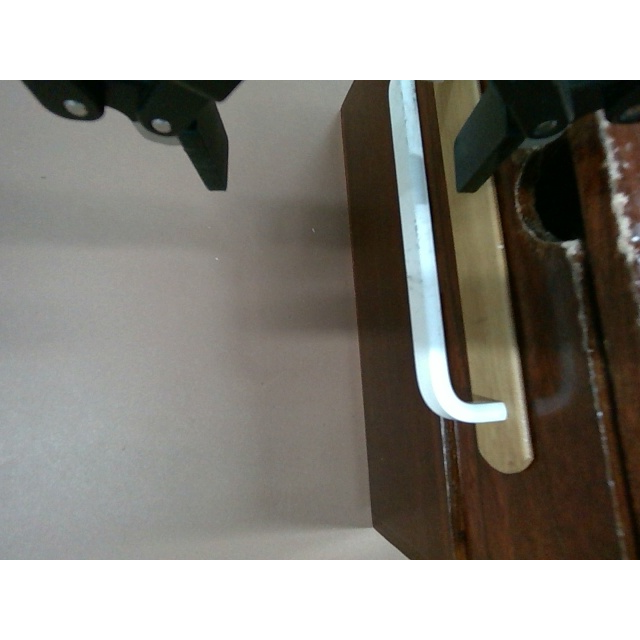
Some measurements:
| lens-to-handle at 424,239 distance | 15.5 centimeters |
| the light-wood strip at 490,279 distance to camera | 15.6 centimeters |
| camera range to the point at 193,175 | 29.7 centimeters |
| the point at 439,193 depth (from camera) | 18.5 centimeters |
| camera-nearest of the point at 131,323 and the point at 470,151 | the point at 470,151 |
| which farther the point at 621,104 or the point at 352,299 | the point at 352,299 |
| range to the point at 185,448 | 26.4 centimeters |
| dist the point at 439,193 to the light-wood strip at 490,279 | 5.4 centimeters |
